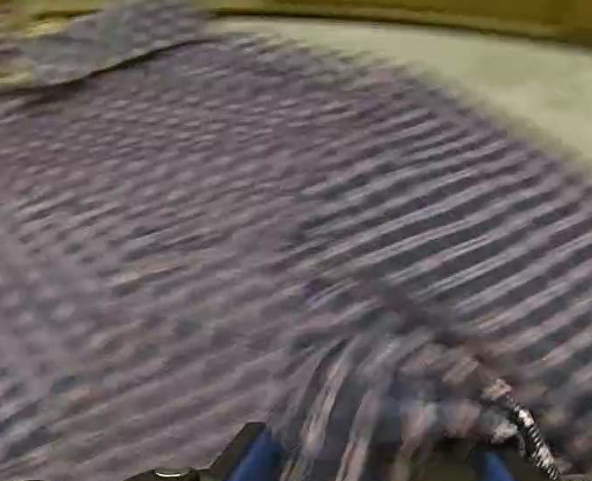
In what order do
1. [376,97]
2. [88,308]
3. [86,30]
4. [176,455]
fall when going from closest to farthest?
1. [176,455]
2. [88,308]
3. [376,97]
4. [86,30]

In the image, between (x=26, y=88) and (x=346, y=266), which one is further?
(x=26, y=88)

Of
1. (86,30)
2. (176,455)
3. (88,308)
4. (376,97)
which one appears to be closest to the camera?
(176,455)

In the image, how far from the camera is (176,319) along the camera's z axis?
165mm

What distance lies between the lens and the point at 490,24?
1092mm

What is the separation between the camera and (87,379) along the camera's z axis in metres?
0.152

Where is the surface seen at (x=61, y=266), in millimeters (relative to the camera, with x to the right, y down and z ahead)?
(-68, 6, 184)

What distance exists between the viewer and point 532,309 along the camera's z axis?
167mm

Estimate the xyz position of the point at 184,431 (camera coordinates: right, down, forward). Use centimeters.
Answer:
(-2.5, 4.1, 13.9)

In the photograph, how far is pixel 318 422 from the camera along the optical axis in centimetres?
13.7

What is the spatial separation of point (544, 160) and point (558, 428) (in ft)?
0.351

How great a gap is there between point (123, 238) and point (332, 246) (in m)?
0.061

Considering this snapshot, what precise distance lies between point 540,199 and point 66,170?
0.521 ft

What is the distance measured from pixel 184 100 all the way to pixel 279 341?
0.130m

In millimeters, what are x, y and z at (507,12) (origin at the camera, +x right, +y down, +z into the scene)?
(355, -406, 1068)

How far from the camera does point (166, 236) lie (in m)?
0.190

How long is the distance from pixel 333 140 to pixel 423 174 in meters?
0.034

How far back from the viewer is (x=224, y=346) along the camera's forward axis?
0.157m

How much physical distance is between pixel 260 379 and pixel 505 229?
8.6cm

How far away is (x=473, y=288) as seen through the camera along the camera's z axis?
17.4cm

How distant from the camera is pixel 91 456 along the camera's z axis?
5.38 inches

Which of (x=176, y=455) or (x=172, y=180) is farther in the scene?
(x=172, y=180)

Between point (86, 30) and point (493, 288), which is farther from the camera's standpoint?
point (86, 30)
